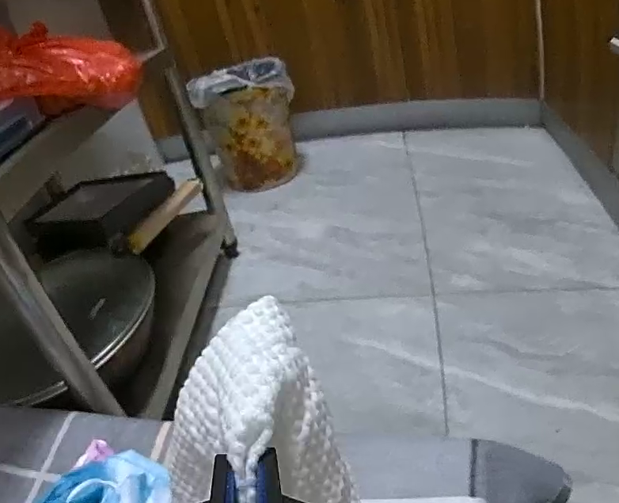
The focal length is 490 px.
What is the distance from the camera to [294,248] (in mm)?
1023

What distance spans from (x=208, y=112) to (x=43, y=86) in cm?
71.6

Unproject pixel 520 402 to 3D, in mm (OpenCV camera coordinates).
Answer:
(305, 198, 623)

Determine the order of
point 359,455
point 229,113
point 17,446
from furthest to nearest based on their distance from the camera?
1. point 229,113
2. point 17,446
3. point 359,455

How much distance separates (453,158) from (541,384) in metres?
0.748

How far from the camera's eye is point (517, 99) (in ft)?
4.339

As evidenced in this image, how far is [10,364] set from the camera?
522mm

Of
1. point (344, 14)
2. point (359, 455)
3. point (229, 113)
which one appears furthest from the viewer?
point (344, 14)

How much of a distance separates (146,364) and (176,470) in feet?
1.789

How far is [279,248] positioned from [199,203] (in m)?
0.212

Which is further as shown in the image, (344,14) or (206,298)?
(344,14)

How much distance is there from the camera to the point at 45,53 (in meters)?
0.495

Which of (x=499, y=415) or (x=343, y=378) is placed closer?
(x=499, y=415)

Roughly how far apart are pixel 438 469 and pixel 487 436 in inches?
12.16

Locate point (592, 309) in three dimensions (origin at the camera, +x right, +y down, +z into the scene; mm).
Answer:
(493, 74, 741)

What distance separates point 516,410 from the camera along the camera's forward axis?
0.614m

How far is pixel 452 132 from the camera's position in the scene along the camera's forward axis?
139.5 cm

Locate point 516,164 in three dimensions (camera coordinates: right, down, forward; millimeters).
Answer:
(541, -246, 1191)

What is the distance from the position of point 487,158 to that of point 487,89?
0.252m

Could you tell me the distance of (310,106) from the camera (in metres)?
1.417

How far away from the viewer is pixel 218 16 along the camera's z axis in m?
1.260

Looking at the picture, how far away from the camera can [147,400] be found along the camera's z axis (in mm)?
593

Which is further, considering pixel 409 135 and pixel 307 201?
pixel 409 135
